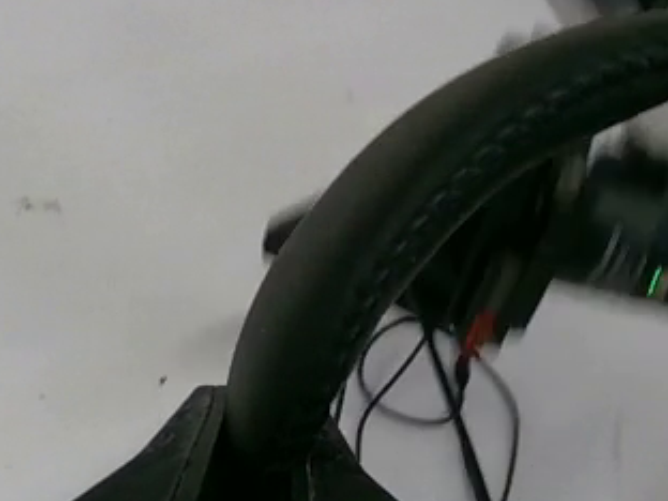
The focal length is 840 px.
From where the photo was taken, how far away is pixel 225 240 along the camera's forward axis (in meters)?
0.540

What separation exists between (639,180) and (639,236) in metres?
0.019

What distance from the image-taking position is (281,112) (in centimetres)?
61.0

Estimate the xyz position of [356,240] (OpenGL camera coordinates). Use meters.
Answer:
(0.003, 0.001, -0.111)

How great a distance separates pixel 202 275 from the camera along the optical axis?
0.521m

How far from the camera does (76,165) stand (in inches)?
20.09

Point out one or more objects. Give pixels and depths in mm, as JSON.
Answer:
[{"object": "headphones", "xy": [469, 144], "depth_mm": 111}]

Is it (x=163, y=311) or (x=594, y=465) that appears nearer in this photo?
(x=163, y=311)

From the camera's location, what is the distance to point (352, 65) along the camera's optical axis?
666mm

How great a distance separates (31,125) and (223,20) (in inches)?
6.97

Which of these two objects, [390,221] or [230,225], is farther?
[230,225]

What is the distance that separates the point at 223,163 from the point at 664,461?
0.409m

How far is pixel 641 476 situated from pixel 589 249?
40.6 cm

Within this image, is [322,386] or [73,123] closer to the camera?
[322,386]

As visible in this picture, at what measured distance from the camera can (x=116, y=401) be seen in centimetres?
45.9

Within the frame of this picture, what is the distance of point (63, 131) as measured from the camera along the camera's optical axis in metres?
0.515

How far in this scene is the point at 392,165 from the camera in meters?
0.113

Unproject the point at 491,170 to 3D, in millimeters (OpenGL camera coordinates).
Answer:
(20, 10, -112)
